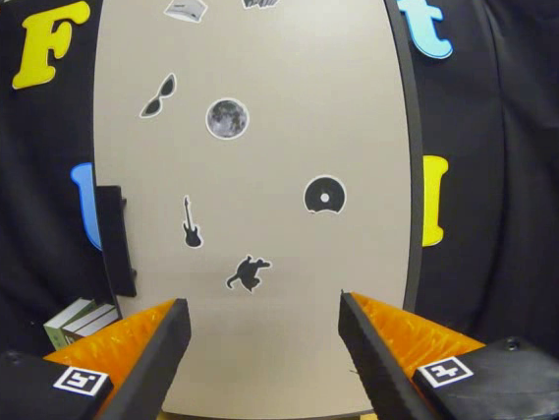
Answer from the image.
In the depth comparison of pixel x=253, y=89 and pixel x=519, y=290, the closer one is pixel x=253, y=89.
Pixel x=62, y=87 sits 69.4cm from the camera.
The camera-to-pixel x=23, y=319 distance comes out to 77.2cm.
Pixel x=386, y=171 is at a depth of 30.0cm.
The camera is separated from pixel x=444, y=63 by 84.8cm.
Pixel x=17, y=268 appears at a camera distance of 76.0cm.
